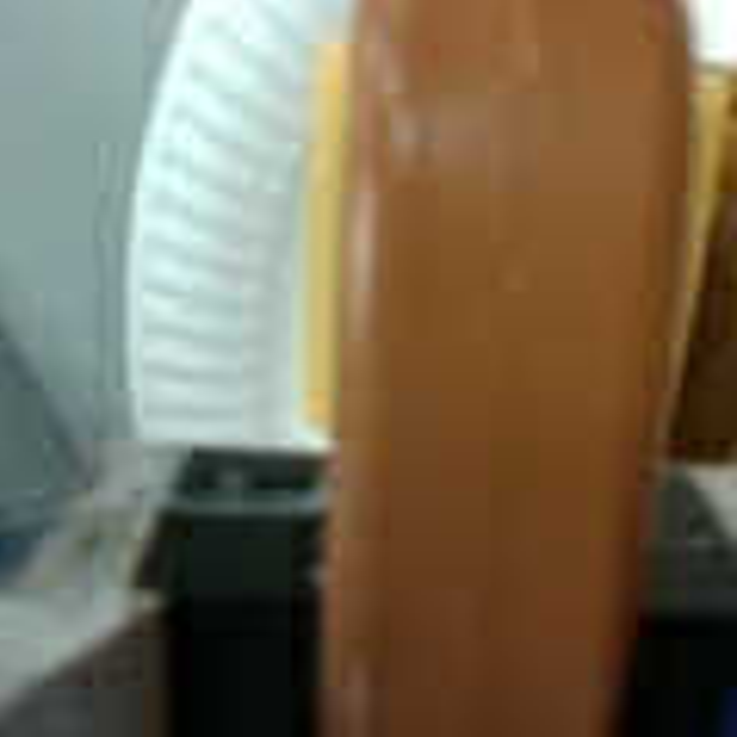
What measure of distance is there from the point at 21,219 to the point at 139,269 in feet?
0.253

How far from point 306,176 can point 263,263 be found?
0.020 meters

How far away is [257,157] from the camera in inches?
6.99

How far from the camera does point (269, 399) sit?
0.640 ft

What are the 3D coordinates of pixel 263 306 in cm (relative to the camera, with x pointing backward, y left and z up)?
(-18.9, 2.1, 1.2)

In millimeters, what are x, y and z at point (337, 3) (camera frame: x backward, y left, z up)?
(-159, 5, 60)

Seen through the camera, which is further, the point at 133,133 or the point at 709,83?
the point at 133,133

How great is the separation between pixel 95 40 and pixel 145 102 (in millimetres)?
22

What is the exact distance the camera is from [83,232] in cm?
24.0

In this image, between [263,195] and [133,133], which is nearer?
[263,195]

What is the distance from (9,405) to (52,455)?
0.018 m

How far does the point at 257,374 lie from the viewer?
7.65 inches

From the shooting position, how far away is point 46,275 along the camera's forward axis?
10.03 inches

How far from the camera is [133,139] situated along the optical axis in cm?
22.2

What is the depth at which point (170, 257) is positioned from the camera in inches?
7.58

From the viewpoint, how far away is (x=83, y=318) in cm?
24.8

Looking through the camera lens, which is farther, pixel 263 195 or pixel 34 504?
pixel 34 504

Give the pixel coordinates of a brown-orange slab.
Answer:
(504, 380)
